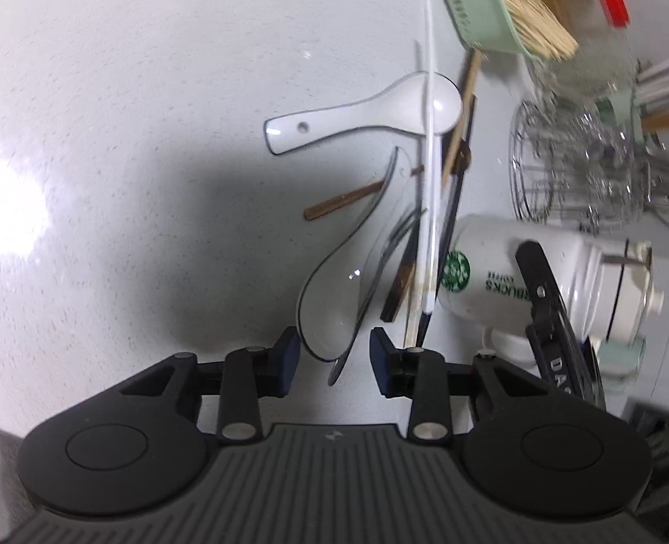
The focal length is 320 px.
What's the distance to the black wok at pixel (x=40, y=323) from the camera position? I don't see the black wok anywhere in the frame.
Can you see the white ceramic spoon? yes
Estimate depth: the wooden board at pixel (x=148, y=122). I don't see a wooden board.
Estimate, in the real 3D scene, the distance from point (x=300, y=388) to point (x=332, y=232). around 95 mm
